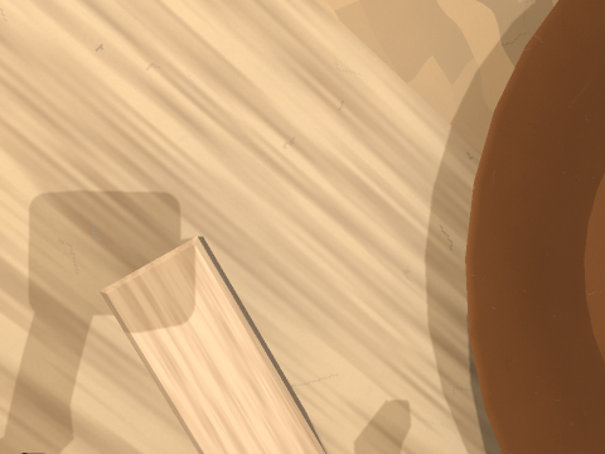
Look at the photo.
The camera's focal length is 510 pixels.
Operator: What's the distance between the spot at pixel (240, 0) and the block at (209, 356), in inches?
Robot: 4.3 inches
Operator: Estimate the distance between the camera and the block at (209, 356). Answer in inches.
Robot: 4.8 inches
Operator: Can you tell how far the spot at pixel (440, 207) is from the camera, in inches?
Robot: 6.8 inches
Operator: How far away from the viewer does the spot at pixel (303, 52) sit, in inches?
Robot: 6.5 inches
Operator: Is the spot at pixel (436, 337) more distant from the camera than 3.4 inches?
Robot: yes
